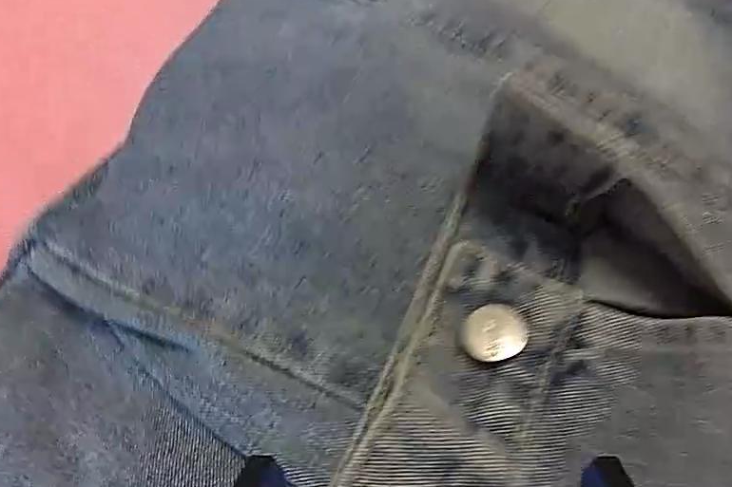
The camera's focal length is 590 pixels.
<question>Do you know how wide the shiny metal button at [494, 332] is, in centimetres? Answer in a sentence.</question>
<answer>That'd be about 1.9 centimetres.</answer>
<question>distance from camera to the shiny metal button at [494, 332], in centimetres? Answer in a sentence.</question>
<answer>It's about 16.8 centimetres away.</answer>
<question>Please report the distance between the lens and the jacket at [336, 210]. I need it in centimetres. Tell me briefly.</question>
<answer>18.3 centimetres or so.</answer>
